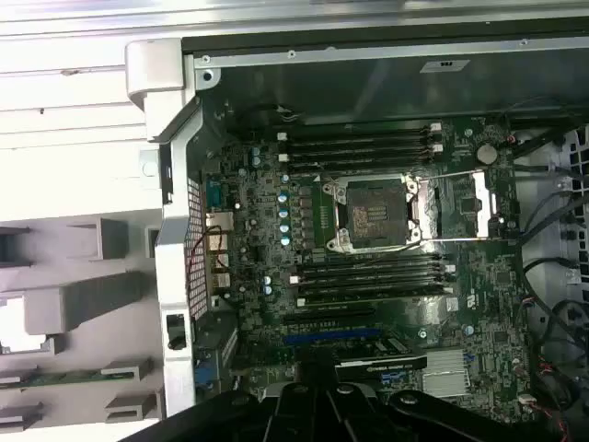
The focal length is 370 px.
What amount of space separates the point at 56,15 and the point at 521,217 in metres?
0.532

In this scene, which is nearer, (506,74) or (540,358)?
(506,74)

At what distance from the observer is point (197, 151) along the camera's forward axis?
0.251m

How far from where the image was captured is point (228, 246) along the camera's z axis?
33.7 cm

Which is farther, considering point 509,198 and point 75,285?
point 509,198

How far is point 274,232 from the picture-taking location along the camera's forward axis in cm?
35.9

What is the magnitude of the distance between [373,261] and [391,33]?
20.8 centimetres

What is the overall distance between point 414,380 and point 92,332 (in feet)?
1.059

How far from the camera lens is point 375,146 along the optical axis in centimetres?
36.2

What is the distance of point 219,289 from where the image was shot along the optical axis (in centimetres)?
34.6

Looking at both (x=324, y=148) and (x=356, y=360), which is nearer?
(x=356, y=360)

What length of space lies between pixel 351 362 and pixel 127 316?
225mm

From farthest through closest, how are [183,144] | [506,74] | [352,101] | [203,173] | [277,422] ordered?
[203,173], [352,101], [506,74], [183,144], [277,422]

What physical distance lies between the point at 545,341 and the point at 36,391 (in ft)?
1.670

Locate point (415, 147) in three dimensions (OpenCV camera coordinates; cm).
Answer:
(12.1, -7.7, 36.1)

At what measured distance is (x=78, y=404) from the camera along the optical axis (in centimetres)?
35.7

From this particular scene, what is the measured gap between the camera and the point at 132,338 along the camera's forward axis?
360 mm

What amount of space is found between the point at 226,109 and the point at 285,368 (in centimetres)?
23.9

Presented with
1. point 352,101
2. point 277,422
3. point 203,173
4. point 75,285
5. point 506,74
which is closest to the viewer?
point 277,422

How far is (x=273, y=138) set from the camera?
1.187 ft

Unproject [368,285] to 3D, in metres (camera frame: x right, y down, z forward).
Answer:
(0.073, 0.059, 0.357)

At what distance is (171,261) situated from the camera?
0.668ft

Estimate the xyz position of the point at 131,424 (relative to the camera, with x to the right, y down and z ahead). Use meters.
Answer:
(-0.164, 0.199, 0.361)
